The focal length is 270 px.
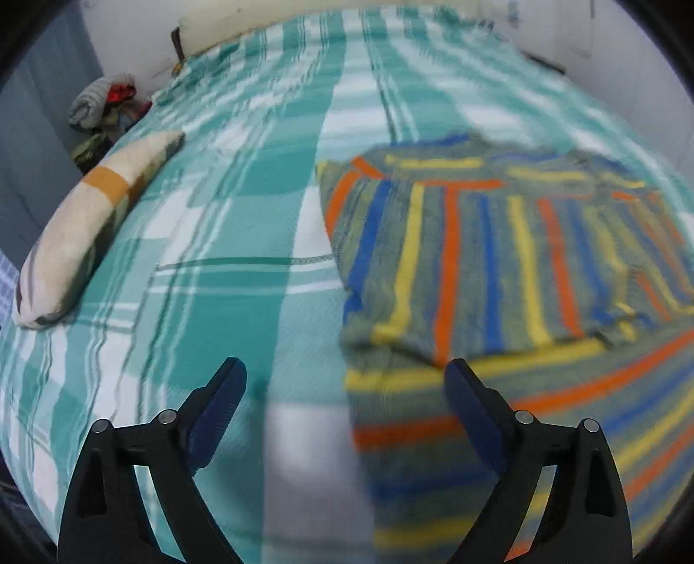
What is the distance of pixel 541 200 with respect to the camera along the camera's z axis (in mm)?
160

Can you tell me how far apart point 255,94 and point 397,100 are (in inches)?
14.06

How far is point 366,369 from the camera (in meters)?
0.118

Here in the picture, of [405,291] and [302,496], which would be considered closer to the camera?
[302,496]

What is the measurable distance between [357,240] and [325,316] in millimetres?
52

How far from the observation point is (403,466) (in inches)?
3.72

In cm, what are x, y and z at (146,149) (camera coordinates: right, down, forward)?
(-31.8, -22.2, 29.9)

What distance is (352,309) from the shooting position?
13.7 centimetres

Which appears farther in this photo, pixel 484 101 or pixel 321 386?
pixel 484 101

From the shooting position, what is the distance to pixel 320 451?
0.348 ft

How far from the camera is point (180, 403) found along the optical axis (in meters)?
0.123

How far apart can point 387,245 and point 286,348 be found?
8.2 centimetres

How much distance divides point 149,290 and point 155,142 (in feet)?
1.077

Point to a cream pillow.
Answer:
(87,226)

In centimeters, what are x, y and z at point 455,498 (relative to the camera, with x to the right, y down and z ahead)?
(4.7, 9.0, 8.1)

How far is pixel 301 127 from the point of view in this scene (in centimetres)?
27.7

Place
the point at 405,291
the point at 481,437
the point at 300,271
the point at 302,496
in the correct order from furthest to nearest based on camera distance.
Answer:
the point at 300,271
the point at 405,291
the point at 302,496
the point at 481,437

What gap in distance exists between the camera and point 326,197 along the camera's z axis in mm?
189
